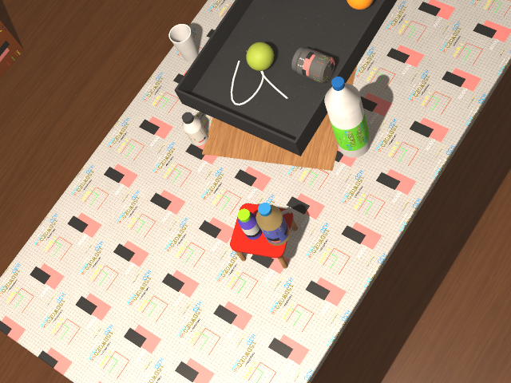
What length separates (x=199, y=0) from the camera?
11.640 feet

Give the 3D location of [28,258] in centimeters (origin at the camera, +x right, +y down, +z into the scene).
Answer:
(-62.5, 18.6, 249.9)

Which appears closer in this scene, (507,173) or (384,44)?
(384,44)

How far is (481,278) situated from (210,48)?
109.9 centimetres

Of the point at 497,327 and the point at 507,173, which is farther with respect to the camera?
the point at 507,173

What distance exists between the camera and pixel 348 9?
8.546 ft

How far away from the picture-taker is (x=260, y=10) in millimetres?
2674

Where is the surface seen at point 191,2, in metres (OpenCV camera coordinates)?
(-0.251, -0.738, 3.552)

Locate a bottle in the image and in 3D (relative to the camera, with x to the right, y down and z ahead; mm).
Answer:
(272, 224), at (40, 78, 2140)

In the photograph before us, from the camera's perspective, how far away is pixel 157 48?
349.5 cm

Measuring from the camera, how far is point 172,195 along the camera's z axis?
97.67 inches

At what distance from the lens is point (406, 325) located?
9.255 feet

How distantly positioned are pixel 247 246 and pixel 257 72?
1.896ft

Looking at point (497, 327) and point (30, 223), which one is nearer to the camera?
point (497, 327)

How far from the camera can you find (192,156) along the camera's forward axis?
2518 mm

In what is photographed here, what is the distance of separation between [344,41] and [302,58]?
0.159m

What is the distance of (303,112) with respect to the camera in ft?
8.182

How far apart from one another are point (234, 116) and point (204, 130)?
0.101 m
